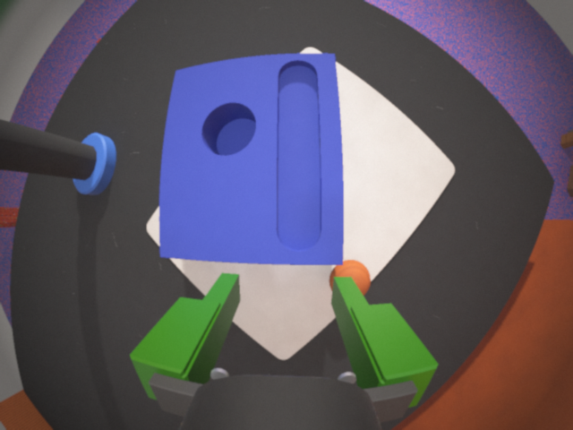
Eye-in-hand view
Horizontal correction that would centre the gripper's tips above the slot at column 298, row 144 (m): 0.10
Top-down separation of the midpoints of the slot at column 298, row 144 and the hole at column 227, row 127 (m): 0.06
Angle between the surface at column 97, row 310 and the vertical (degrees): 90
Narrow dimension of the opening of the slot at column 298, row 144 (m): 0.03
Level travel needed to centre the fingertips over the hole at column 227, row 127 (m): 0.13
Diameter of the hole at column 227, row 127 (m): 0.05
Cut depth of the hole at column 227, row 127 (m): 0.03
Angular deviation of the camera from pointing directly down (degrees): 5
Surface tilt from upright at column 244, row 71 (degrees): 90
